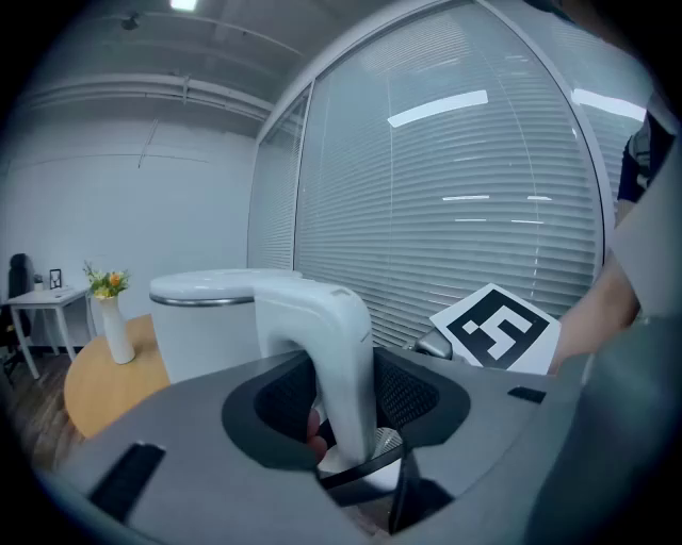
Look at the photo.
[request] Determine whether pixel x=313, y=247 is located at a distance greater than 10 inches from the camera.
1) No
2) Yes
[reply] 2)
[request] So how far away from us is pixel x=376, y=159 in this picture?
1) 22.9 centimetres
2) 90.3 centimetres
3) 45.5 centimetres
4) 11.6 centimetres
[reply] 3)
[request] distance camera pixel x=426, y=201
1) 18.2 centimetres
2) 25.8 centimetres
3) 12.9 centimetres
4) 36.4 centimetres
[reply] 4)
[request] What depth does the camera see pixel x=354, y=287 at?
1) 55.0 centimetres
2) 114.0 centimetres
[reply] 1)
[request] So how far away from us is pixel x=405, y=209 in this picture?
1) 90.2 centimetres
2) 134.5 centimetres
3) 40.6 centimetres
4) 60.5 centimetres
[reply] 3)
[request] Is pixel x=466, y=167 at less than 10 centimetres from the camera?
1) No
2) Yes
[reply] 1)
